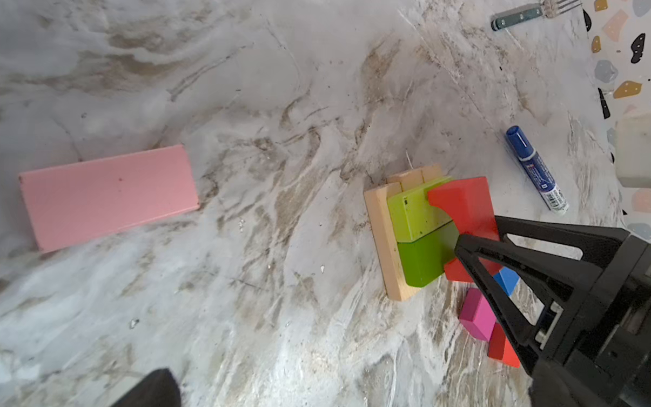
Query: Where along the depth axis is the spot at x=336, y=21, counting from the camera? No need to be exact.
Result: 0.25 m from the camera.
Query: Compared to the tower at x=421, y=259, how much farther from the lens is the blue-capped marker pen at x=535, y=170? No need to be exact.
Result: About 0.13 m further away.
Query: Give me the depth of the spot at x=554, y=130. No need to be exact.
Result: Looks like 0.45 m.
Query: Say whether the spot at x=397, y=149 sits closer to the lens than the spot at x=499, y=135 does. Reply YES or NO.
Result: YES
